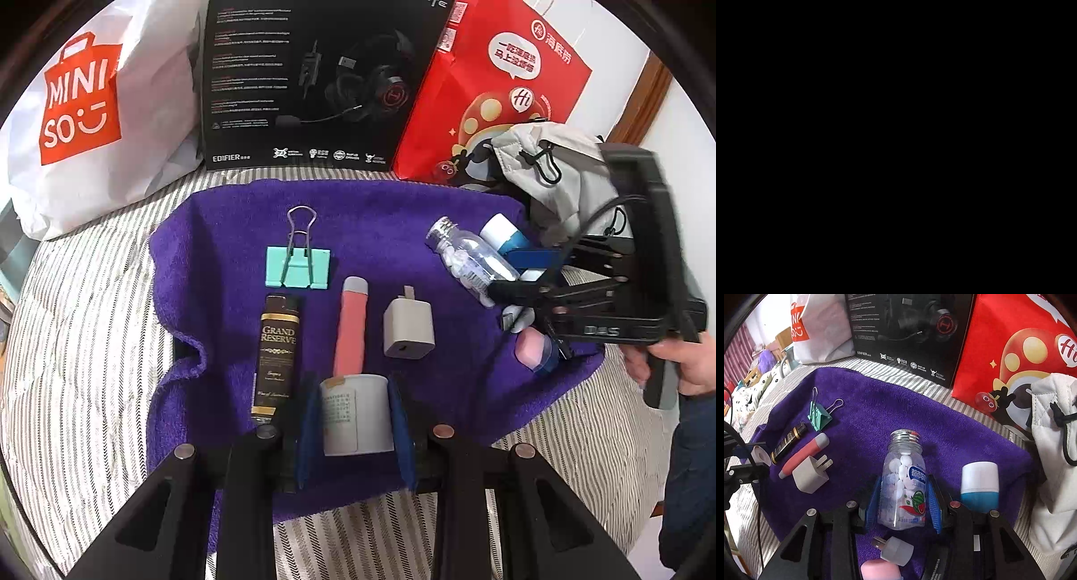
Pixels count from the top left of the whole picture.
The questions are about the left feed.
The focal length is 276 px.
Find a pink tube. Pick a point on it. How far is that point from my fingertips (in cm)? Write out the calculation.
Where the fingertips would meet: at (352, 380), depth: about 13.1 cm
Pink tube: at (350, 324), depth: about 16.5 cm
Forward = object depth - fingertip depth = 16.5 - 13.1 = 3.4 cm
Right of the fingertips: about -0.2 cm
Down from the fingertips: about -2.5 cm
Distance = sqrt(forward^2 + right^2 + down^2) = sqrt(3.4^2 + (-0.2)^2 + (-2.5)^2) = 4.2 cm
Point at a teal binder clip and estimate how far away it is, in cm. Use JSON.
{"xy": [297, 267], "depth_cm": 17.6}
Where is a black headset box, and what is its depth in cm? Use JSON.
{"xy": [314, 80], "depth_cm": 18.2}
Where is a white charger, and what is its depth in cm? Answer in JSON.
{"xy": [409, 323], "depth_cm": 15.7}
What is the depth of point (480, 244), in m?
0.20
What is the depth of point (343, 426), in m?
0.10
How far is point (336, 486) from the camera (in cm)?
12.6
